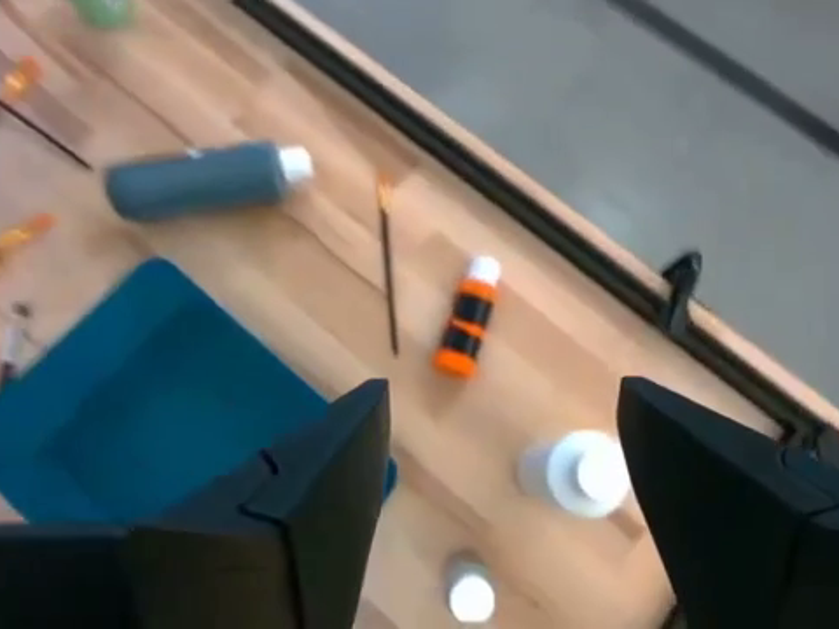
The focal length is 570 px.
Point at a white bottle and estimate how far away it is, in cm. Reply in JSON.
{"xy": [574, 472], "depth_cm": 30.6}
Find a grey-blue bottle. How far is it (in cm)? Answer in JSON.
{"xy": [212, 180], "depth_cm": 47.3}
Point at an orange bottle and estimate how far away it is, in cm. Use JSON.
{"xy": [460, 343], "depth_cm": 45.1}
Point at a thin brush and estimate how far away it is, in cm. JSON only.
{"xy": [383, 182], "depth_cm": 52.2}
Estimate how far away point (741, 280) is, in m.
1.45
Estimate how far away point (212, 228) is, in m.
0.50
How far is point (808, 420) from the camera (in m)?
0.46
